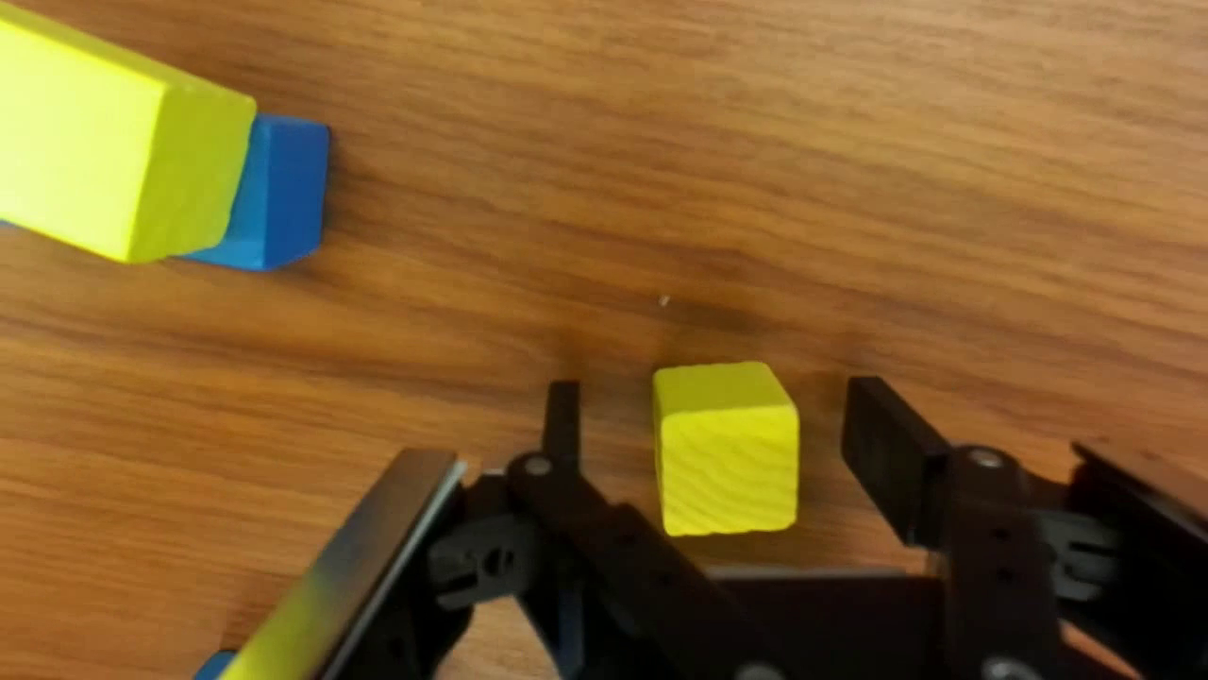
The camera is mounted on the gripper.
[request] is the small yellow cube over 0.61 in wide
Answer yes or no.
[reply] Yes
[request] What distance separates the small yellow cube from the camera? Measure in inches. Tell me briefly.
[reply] From the viewpoint of this photo, the small yellow cube is 5.7 in away.
